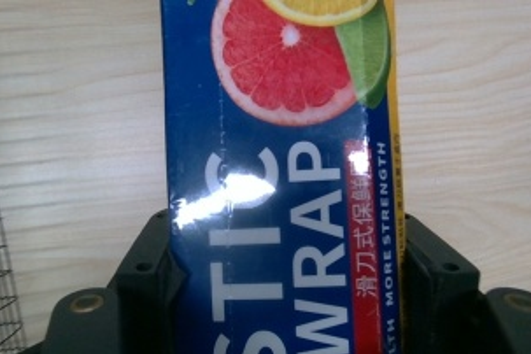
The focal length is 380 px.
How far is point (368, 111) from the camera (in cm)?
7.8
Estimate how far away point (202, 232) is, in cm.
7.9
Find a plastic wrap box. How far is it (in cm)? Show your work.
Location: (277, 218)
Edges: (168, 214), (399, 206)
Size in the image = sqrt((399 - 168)^2 + (214 - 206)^2) = 231 px
True size: about 4.8 cm
Depth = focal length * true size / size in the image = 380 * 4.8 / 231 = 7.9 cm
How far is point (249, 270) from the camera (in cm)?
7.7
